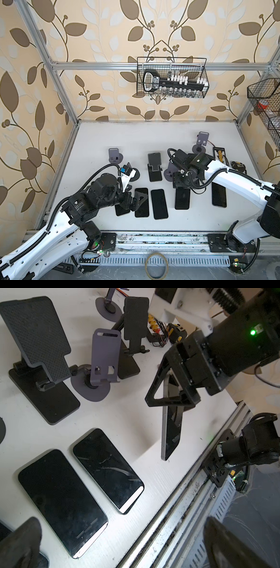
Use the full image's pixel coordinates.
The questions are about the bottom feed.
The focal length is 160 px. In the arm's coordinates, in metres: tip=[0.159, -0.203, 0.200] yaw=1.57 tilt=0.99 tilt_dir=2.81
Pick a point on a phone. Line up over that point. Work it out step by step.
Phone: pixel (171, 432)
Going straight down, the gripper lands at: (67, 522)
Error right in the picture ≈ 0.129 m
Error up in the picture ≈ 0.120 m
Picture right, in the arm's axes = (cos(yaw), sin(yaw)) = (cos(1.57), sin(1.57)) = (0.001, 1.000)
Picture up, in the arm's axes = (-sin(yaw), cos(yaw)) = (-1.000, 0.001)
Move = error right × picture right + error up × picture up = 0.129 × (0.001, 1.000) + 0.120 × (-1.000, 0.001) = (-0.120, 0.129) m
Target = tip + move = (0.159, -0.203) + (-0.120, 0.129) = (0.039, -0.074) m
Distance to move = √((-0.120)² + 0.129²) = 0.176 m
Lined up to begin with (within 0.02 m)? 0.176 ≥ 0.02, so no
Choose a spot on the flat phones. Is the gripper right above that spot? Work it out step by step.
Flat phones: pixel (61, 502)
Going straight down, the gripper lands at: (67, 522)
Error right in the picture ≈ -0.011 m
Error up in the picture ≈ 0.025 m
Picture right, in the arm's axes = (cos(yaw), sin(yaw)) = (cos(1.57), sin(1.57)) = (0.001, 1.000)
Picture up, in the arm's axes = (-sin(yaw), cos(yaw)) = (-1.000, 0.001)
Move = error right × picture right + error up × picture up = -0.011 × (0.001, 1.000) + 0.025 × (-1.000, 0.001) = (-0.025, -0.011) m
Target = tip + move = (0.159, -0.203) + (-0.025, -0.011) = (0.134, -0.214) m
Distance to move = √((-0.025)² + (-0.011)²) = 0.027 m
Lined up (within 0.02 m)? 0.027 ≥ 0.02, so no
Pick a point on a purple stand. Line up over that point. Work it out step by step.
Purple stand: pixel (104, 361)
Going straight down, the gripper lands at: (67, 522)
Error right in the picture ≈ 0.020 m
Error up in the picture ≈ 0.241 m
Picture right, in the arm's axes = (cos(yaw), sin(yaw)) = (cos(1.57), sin(1.57)) = (0.001, 1.000)
Picture up, in the arm's axes = (-sin(yaw), cos(yaw)) = (-1.000, 0.001)
Move = error right × picture right + error up × picture up = 0.020 × (0.001, 1.000) + 0.241 × (-1.000, 0.001) = (-0.241, 0.020) m
Target = tip + move = (0.159, -0.203) + (-0.241, 0.020) = (-0.082, -0.183) m
Distance to move = √((-0.241)² + 0.020²) = 0.242 m
Lined up to begin with (within 0.02 m)? 0.242 ≥ 0.02, so no
